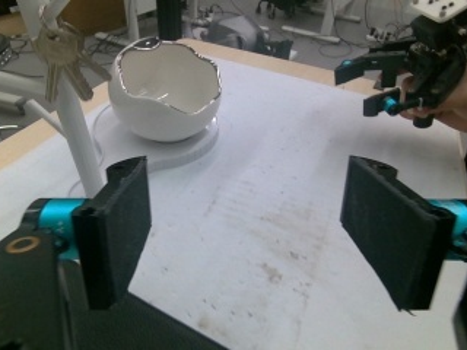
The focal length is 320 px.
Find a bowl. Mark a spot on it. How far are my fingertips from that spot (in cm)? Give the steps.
Where the fingertips would meet: at (247, 192), depth ≈ 11.2 cm
Bowl: at (164, 89), depth ≈ 42.9 cm
Ahead = object depth - fingertip depth = 42.9 - 11.2 = 31.7 cm
Right of the fingertips ≈ -8.3 cm
Down from the fingertips ≈ -12.1 cm
Distance = √(ahead² + right² + down²) = √(31.7² + (-8.3)² + (-12.1)²) = 34.9 cm
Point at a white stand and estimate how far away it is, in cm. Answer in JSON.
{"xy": [345, 16], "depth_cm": 316.9}
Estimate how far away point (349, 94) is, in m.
0.558
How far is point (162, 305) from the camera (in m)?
0.256
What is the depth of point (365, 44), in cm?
262.4
